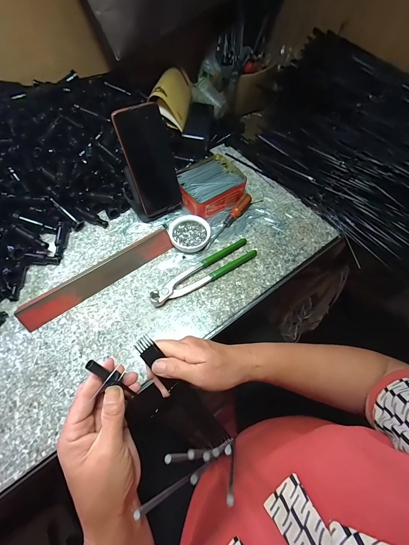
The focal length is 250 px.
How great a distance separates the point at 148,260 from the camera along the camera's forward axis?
1.436 feet

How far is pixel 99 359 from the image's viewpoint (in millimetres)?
353

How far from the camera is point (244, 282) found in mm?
423

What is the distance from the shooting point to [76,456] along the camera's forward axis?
0.713ft

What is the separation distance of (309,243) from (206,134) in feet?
1.120

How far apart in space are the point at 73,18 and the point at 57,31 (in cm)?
4.1

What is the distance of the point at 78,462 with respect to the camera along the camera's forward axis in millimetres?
216

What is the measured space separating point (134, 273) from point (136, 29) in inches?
18.15

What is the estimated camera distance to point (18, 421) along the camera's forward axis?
31.4 centimetres

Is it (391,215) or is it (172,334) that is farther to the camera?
(391,215)

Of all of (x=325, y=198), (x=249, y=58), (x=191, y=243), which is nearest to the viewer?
(x=191, y=243)

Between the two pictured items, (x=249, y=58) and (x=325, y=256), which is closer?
(x=249, y=58)

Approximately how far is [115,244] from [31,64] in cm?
40.0

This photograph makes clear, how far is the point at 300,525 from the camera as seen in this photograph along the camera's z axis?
0.653 ft

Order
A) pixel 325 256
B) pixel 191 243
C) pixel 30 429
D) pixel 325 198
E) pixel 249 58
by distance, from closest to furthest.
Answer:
pixel 30 429, pixel 191 243, pixel 325 198, pixel 249 58, pixel 325 256

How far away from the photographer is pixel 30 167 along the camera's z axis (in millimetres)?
448

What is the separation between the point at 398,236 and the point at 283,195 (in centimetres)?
22.8

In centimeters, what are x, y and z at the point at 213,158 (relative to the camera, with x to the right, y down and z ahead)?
(1.9, -24.3, 52.3)

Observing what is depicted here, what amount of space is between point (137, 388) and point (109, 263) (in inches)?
8.51

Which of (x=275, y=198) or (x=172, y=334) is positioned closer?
(x=172, y=334)

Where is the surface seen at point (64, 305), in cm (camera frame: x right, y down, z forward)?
(-22.0, 5.2, 38.6)

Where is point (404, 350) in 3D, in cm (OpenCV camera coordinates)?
(111.0, 43.5, 136.1)

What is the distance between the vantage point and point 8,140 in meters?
0.438
